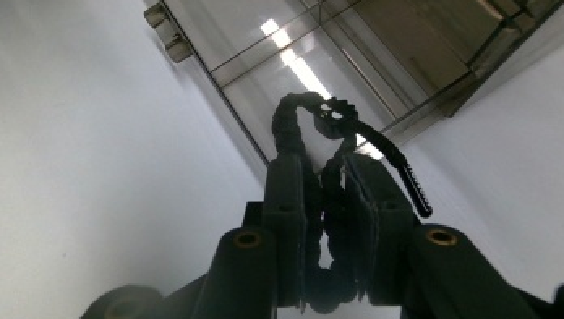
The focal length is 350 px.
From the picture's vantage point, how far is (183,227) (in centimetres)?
17.0

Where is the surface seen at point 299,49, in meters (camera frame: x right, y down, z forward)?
(0.009, -0.059, 0.190)

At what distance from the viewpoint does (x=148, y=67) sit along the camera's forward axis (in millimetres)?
196

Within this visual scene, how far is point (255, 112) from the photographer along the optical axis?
183 millimetres

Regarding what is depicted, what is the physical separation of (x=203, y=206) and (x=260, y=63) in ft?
0.265

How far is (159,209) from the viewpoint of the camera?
174 millimetres

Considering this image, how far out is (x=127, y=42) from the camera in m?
0.202

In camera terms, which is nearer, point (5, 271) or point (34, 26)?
point (5, 271)

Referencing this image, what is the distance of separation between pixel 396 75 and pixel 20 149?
202 millimetres

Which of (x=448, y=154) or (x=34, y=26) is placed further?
(x=34, y=26)

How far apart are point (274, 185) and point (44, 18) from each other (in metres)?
0.210

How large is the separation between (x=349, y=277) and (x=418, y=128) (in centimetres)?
11.0

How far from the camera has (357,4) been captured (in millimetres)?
192

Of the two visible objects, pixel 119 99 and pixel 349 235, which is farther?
pixel 119 99

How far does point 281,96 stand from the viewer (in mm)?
184

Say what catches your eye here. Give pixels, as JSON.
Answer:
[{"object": "black braided cord", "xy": [305, 117]}]

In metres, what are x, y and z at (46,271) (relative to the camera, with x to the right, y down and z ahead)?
(-0.114, 0.054, 0.171)

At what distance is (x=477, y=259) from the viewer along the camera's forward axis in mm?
60
